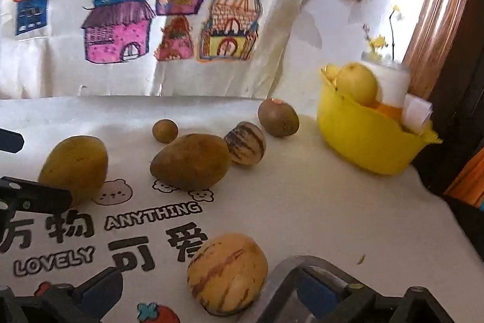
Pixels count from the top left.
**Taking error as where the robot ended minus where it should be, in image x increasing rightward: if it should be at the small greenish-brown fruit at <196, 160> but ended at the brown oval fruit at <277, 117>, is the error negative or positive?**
positive

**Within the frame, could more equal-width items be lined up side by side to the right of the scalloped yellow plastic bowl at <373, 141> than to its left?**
no

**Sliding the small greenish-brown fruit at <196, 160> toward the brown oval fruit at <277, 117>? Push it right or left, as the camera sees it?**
right

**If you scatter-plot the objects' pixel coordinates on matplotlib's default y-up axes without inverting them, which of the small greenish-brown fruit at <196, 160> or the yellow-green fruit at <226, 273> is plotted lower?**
the small greenish-brown fruit

